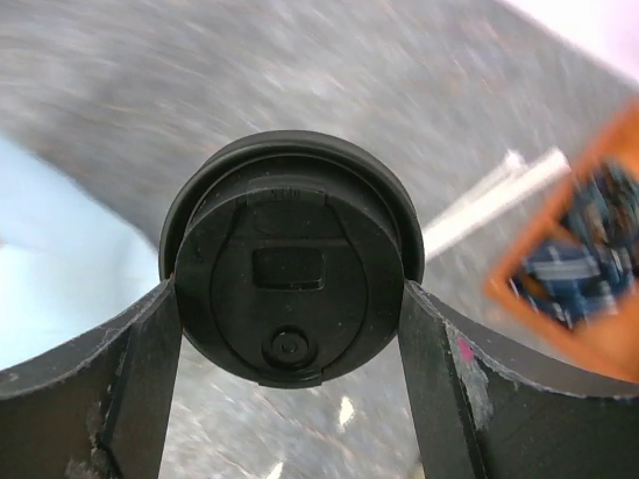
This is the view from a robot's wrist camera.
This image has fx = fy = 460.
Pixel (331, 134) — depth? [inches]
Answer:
Approximately 21.8 in.
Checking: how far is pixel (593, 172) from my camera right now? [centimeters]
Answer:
Its depth is about 47.3 cm.
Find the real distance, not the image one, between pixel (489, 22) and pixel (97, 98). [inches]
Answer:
Somewhere around 20.2 in.
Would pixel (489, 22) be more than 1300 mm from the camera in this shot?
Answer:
no
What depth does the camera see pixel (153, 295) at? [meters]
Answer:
Close to 0.126 m.
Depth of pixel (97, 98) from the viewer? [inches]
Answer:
Pixel (97, 98) sits about 22.5 in away.
